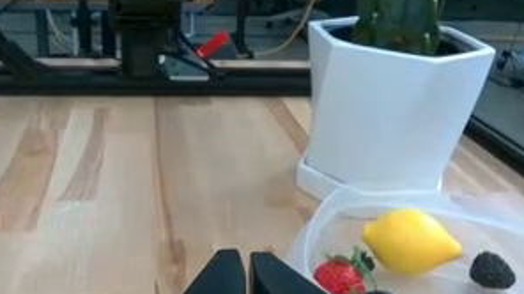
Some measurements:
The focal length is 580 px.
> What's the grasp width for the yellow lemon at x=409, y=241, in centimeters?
4.7 centimeters
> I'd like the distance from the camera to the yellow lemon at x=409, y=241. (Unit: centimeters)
38.7 centimeters
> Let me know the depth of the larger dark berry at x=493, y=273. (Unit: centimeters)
37.3 centimeters
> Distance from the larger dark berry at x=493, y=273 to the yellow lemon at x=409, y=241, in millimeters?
55 millimeters
